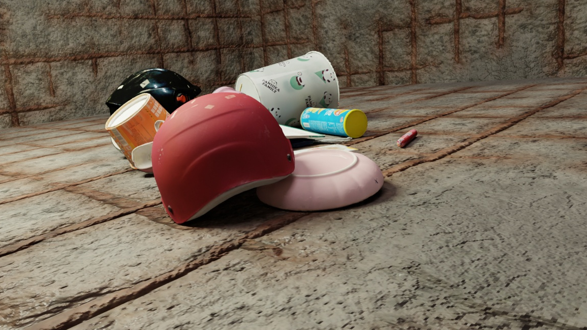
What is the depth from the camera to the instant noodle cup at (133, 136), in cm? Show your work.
Opposite edges: (106, 121), (152, 172)
Actual size across the view: about 15.1 cm
Size in pixels = sqrt((152 - 106)^2 + (172 - 121)^2) = 69 px
Focal length: about 470 px
Depth = focal length * actual size / size in pixels = 470 * 15.1 / 69 = 102.9 cm
